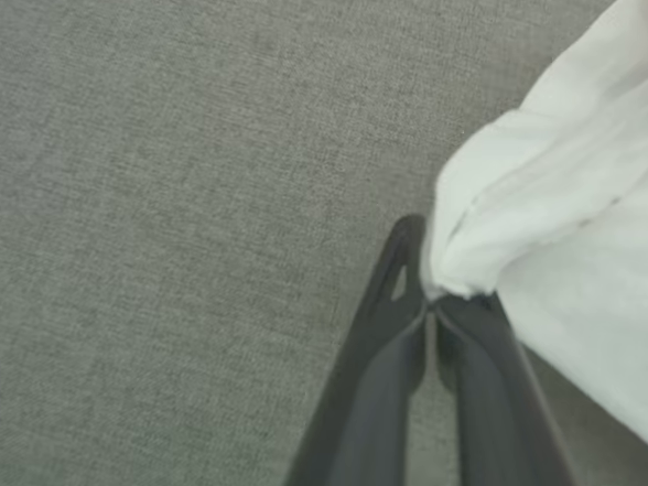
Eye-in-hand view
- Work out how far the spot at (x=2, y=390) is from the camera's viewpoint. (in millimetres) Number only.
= 157
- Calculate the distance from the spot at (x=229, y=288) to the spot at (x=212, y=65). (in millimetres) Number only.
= 73
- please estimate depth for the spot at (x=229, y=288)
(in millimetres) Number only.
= 158
